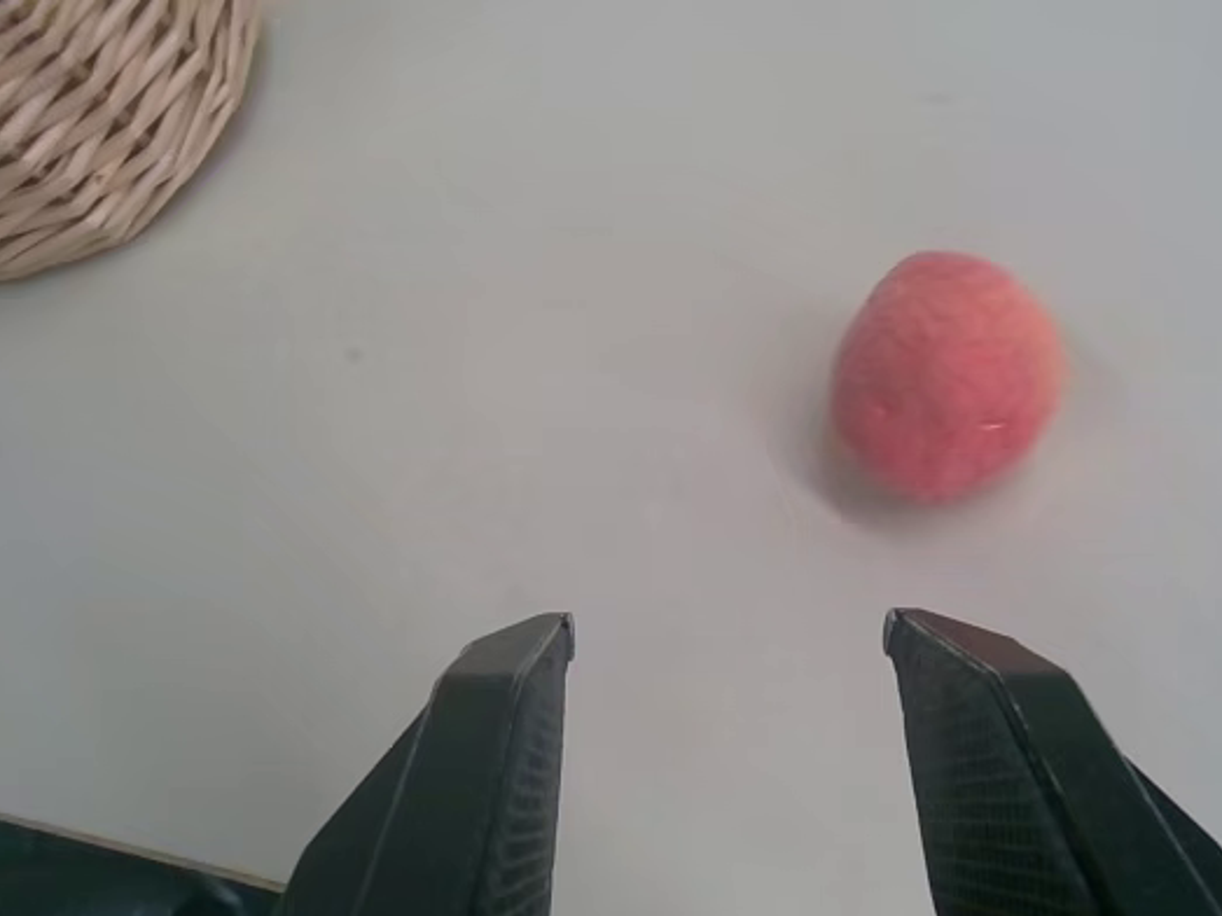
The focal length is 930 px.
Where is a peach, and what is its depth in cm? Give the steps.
Location: (949, 377)
Edges: (862, 473), (1024, 288)
Apparent size = √((1024 - 862)² + (473 - 288)²) = 246 px
Actual size ≈ 6.0 cm
Distance from the camera = focal length × actual size / apparent size = 930 × 6.0 / 246 = 22.7 cm
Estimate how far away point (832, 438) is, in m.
0.280
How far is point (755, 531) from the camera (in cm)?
27.2
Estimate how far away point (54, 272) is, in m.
0.337
